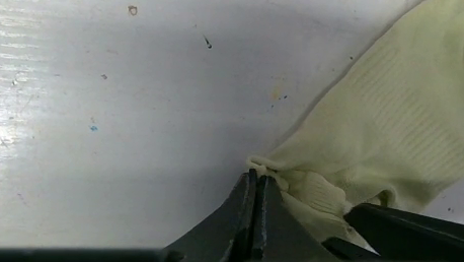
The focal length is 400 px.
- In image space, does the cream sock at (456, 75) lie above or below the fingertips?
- Above
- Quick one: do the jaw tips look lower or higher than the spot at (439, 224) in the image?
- Higher
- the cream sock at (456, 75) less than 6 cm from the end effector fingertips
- No
